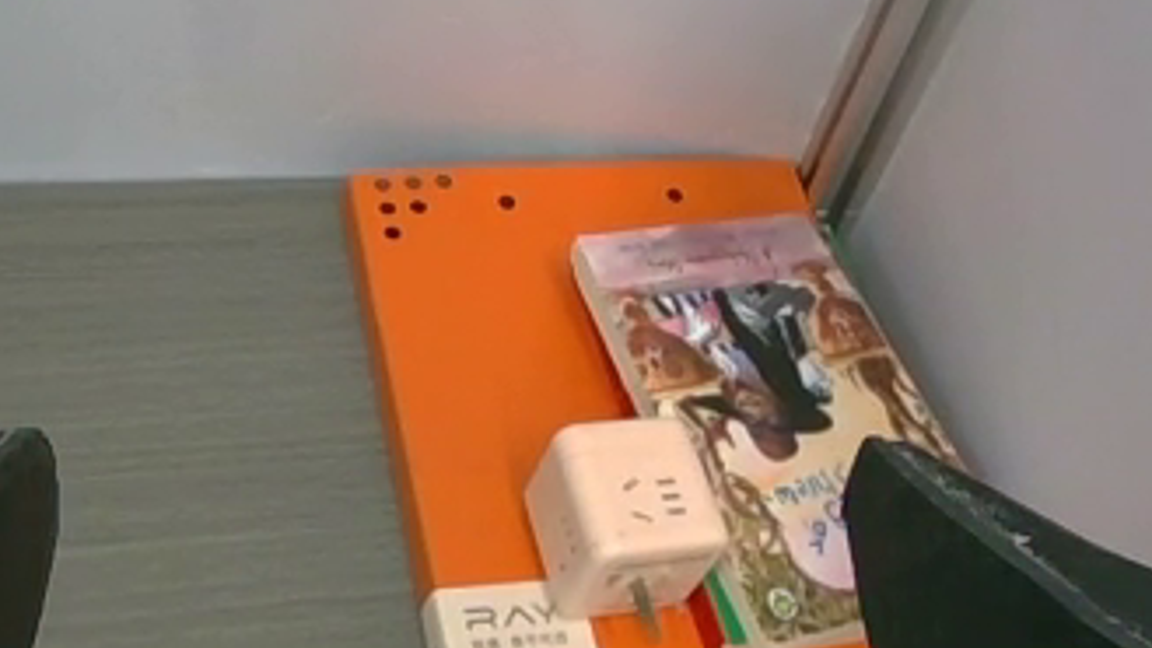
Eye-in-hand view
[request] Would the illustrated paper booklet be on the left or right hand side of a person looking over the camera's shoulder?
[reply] Right
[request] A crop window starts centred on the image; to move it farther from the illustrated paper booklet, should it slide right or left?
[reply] Left
